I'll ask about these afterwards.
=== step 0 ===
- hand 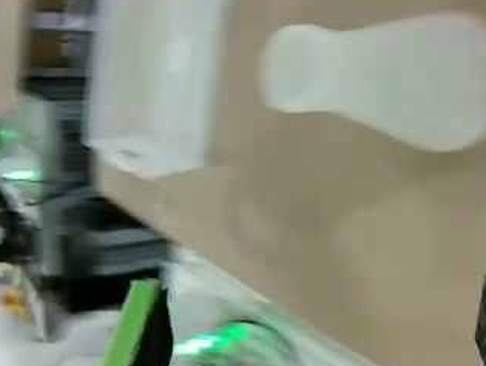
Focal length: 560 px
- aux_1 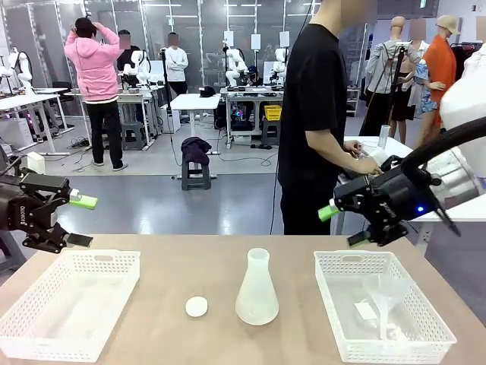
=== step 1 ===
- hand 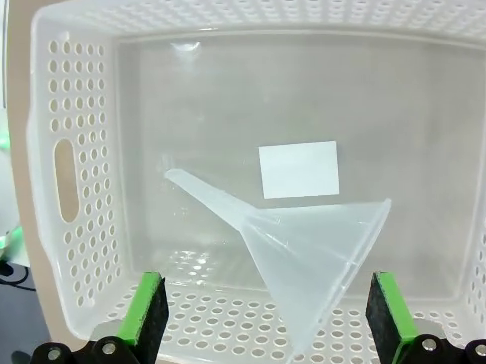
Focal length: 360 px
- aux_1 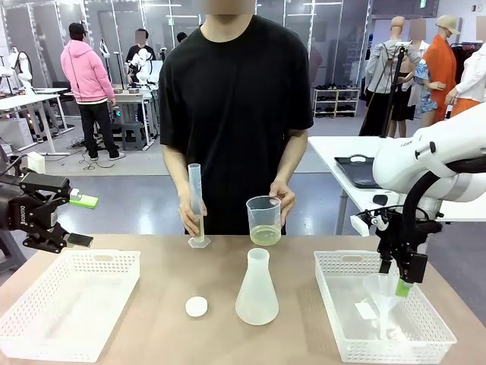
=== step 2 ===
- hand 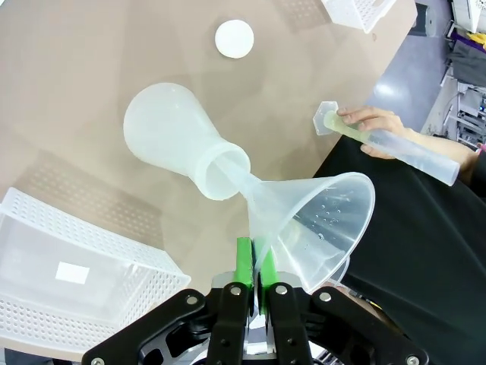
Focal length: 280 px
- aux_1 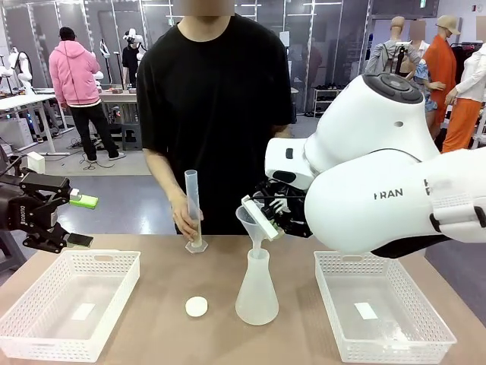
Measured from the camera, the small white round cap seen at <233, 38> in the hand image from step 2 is 333 millimeters away.
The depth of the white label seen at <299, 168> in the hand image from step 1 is 235 millimeters.
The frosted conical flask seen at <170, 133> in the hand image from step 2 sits 249 millimeters from the camera.
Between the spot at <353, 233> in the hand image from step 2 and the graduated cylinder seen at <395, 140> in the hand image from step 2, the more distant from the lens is the graduated cylinder seen at <395, 140> in the hand image from step 2.
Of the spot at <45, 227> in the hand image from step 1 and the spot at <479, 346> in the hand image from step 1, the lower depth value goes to the spot at <479, 346> in the hand image from step 1.
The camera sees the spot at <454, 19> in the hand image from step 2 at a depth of 2460 millimeters.
